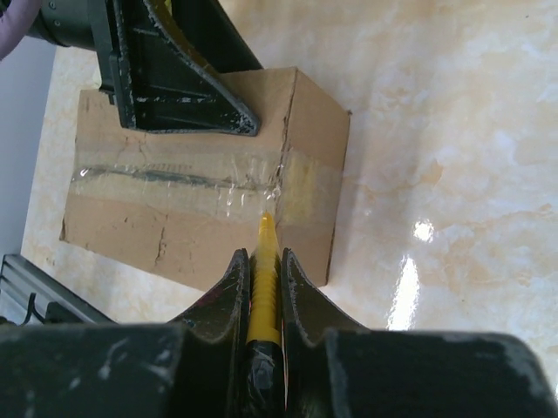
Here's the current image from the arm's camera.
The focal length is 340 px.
**Next, the distance between pixel (516, 367) and pixel (25, 207). [centimetres] Round it. Just the number.**
84

**Depth estimate for pixel (516, 367), please. [centimetres] Round it. Just the number.**
3

**Work out how far pixel (394, 80) is from the camera's viewpoint. [centimetres] Round it. Just the number.**
29

**When you look at this picture and think about how far things are from the camera, which would you say is nearer, pixel (92, 46) or pixel (294, 268)?**
pixel (294, 268)

**I'd like to know which is nearer the camera: pixel (25, 207) or pixel (553, 192).**
pixel (553, 192)

**For this image, is pixel (35, 30) less than 45cm away from the camera? Reply YES or NO.**
YES

**dist pixel (35, 30) to pixel (394, 80), in centimetres? Round it. Just the number.**
26

**How long would a straight line from pixel (92, 46) to pixel (553, 192) be, in centimetres? Round it. Just the number.**
32

